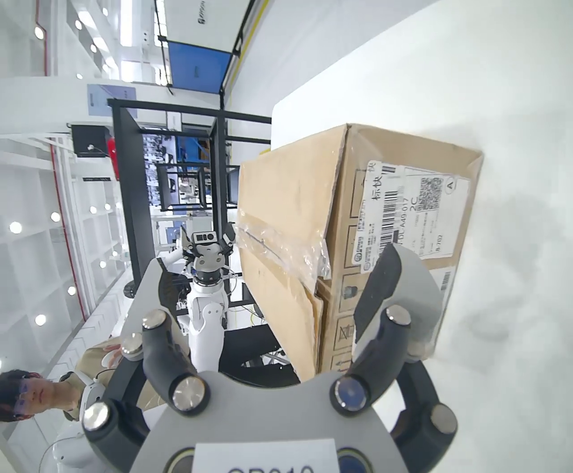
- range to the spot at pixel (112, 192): 502.8 cm
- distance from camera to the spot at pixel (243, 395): 5.6 cm
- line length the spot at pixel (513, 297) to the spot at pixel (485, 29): 24.7 cm
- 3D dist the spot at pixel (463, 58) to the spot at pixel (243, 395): 32.3 cm
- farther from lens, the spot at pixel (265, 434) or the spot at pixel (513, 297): the spot at pixel (513, 297)
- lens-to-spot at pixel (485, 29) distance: 16.7 cm
